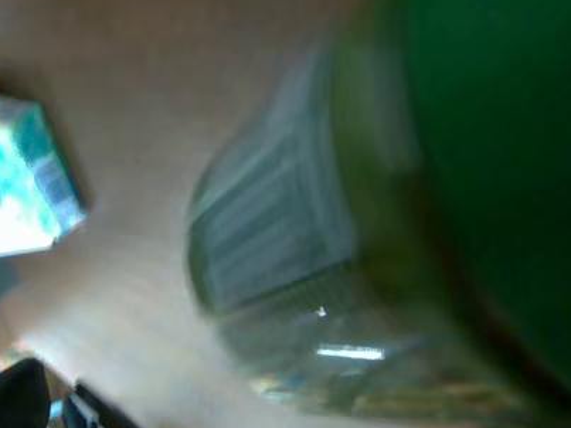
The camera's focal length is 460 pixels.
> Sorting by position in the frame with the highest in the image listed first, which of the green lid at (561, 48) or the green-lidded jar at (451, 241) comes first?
the green lid
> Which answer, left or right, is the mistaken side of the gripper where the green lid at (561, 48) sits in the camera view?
left
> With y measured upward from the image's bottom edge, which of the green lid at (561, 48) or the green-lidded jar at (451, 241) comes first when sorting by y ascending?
the green-lidded jar
